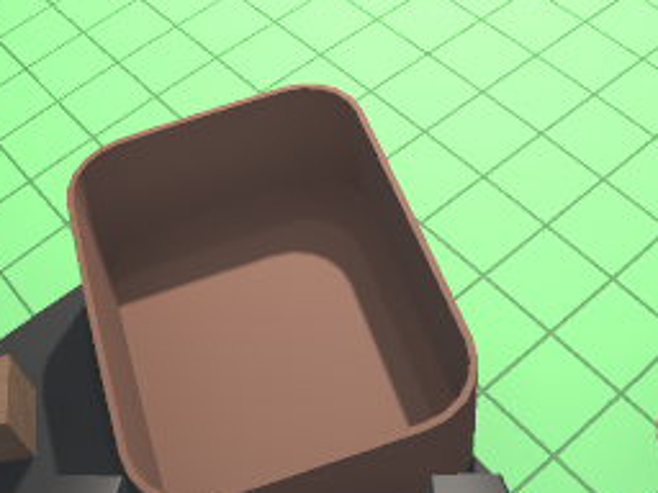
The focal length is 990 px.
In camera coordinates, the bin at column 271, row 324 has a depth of 41.3 cm.
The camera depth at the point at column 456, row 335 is 34.3 cm.
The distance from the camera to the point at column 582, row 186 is 44.7 cm.
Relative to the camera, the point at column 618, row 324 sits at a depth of 40.1 cm.
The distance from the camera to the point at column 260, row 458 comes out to 37.7 cm.
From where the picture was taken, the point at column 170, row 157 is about 42.1 cm away.
